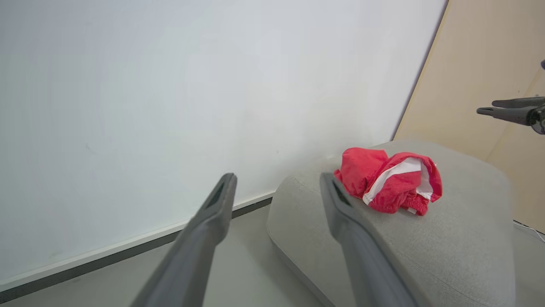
The spot at pixel (386,75) is how far from the camera in mm? 1171
At what distance from the camera does the spot at pixel (420,38) appear in mm? 1223
Guess how far the spot at pixel (120,153) is from the lens. [mm] 503
Calculate the distance from the spot at pixel (420,38) to the spot at pixel (167,186). [mm] 1591
How much more distant than the spot at pixel (234,23) is the spot at pixel (358,42) in mm? 342
Please tell me the depth of the spot at pixel (461,118) as seen from the camera. [mm] 1137
distance from camera to the spot at pixel (167,186) in mm? 622
